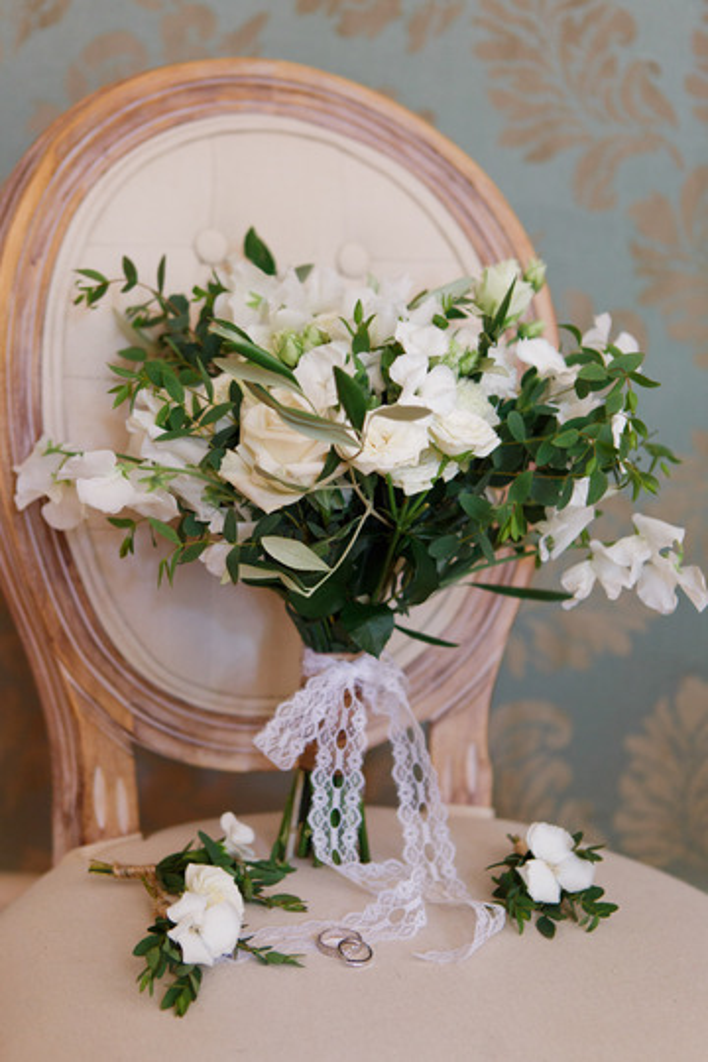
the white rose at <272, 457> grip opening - 7.1 cm
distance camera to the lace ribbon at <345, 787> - 102.4 cm
